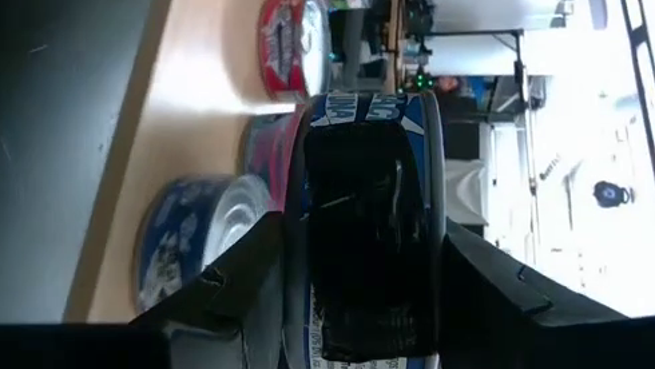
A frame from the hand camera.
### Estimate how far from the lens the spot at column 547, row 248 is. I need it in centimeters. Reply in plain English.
The depth of the spot at column 547, row 248 is 399.2 cm.

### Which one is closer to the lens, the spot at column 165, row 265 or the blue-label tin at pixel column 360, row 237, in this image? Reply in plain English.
Of the blue-label tin at pixel column 360, row 237 and the spot at column 165, row 265, the one nearer the lens is the blue-label tin at pixel column 360, row 237.

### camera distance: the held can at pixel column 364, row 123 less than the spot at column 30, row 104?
Yes

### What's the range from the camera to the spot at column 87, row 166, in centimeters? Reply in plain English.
By my estimate, the spot at column 87, row 166 is 34.6 cm from the camera.

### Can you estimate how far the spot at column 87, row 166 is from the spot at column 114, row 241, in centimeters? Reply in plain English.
The 3D distance between the spot at column 114, row 241 and the spot at column 87, row 166 comes to 21.0 cm.

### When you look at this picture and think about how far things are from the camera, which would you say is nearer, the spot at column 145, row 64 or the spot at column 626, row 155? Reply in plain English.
The nearer to the camera, of the spot at column 145, row 64 and the spot at column 626, row 155, is the spot at column 145, row 64.

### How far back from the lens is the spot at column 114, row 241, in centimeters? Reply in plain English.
From the viewpoint of this photo, the spot at column 114, row 241 is 17.0 cm away.

